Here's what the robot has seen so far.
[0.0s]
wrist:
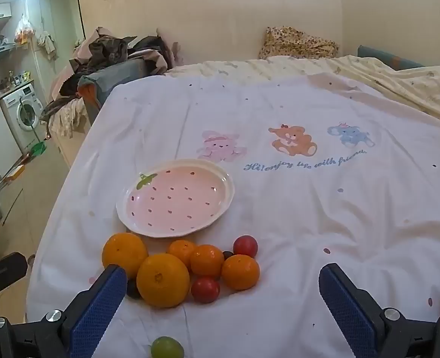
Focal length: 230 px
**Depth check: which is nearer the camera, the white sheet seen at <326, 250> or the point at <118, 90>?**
the white sheet seen at <326, 250>

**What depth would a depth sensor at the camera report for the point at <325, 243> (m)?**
0.278 meters

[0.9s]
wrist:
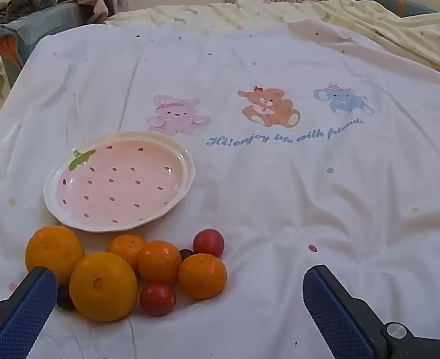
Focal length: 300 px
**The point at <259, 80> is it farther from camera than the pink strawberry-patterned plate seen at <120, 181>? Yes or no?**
yes

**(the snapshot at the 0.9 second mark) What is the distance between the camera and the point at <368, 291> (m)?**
0.240 meters

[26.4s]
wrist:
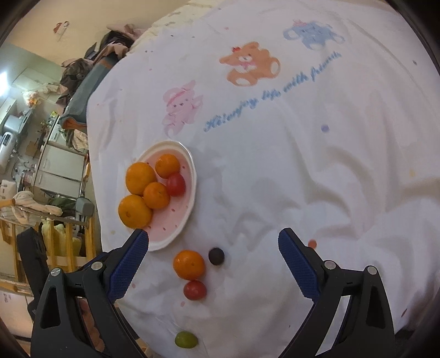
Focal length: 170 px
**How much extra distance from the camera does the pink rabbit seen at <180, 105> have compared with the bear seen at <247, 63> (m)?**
0.070 meters

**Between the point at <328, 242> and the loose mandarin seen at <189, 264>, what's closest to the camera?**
the point at <328, 242>

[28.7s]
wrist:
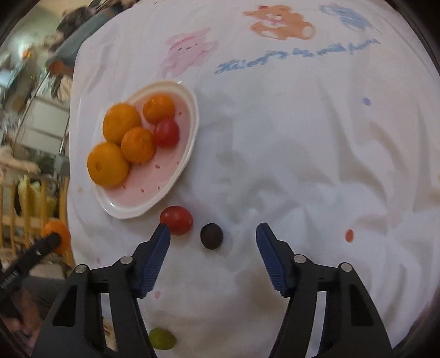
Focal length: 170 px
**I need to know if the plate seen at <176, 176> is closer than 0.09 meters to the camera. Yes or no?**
no

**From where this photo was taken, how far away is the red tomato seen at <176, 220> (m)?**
0.154 meters

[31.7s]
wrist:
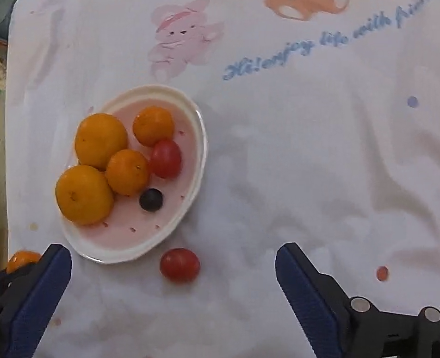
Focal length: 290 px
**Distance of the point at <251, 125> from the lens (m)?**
0.250 meters

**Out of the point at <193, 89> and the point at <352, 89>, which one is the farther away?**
the point at <193, 89>

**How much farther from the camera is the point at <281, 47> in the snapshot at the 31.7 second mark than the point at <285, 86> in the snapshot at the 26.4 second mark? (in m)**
0.051 meters

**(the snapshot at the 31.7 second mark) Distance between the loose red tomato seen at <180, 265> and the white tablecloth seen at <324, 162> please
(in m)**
0.138 meters

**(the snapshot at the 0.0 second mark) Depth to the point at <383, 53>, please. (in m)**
1.058 meters

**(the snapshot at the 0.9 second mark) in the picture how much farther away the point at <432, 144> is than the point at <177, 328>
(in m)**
0.184 meters

